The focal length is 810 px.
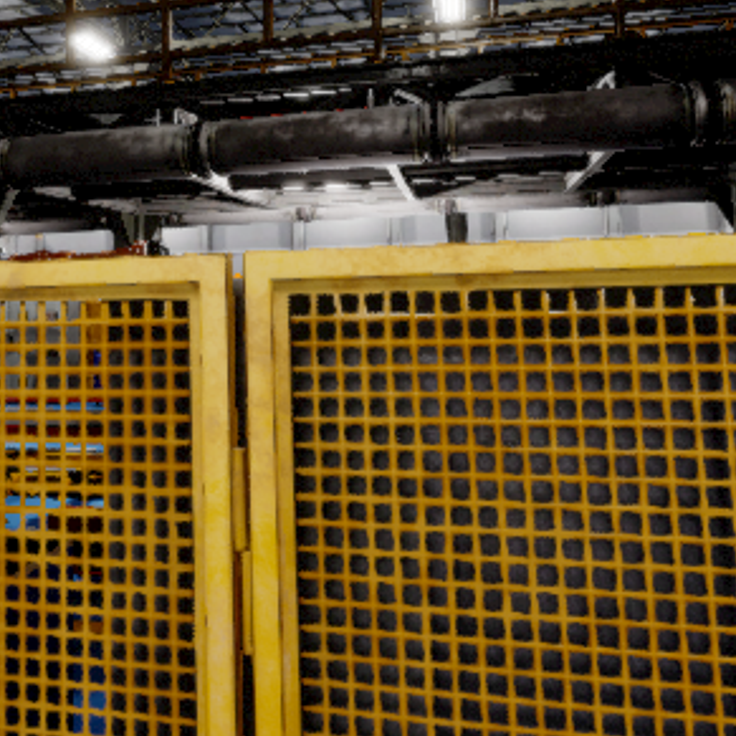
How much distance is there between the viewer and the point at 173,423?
1708 mm

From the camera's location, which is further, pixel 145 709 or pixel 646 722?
pixel 145 709

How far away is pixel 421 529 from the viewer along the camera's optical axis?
1.67m

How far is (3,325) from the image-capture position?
5.68 ft

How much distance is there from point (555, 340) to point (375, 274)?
357 millimetres

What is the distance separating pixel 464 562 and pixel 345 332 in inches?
20.2

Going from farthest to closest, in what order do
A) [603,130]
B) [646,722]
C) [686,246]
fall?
[603,130] > [646,722] > [686,246]

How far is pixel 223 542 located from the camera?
5.53ft

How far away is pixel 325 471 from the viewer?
5.51 ft

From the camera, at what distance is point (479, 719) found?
1795 mm

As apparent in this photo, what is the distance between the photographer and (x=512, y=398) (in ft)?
5.33

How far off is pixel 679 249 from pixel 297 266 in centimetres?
70

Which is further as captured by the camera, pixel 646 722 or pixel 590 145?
pixel 590 145

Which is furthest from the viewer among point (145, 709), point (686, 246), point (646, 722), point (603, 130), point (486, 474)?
point (603, 130)

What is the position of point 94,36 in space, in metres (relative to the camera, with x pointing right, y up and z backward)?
(-5.73, 6.94, -15.50)

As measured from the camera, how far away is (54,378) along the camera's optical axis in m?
16.8

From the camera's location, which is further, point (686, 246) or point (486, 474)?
point (486, 474)

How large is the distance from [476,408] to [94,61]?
6.83m

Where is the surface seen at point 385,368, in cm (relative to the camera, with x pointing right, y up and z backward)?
(3, 1, -165)

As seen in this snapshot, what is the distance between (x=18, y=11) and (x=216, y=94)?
44.5 ft

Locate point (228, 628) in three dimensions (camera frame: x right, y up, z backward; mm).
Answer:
(-288, -501, -1701)

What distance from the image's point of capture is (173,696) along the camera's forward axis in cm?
176

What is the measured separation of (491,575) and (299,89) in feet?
19.8
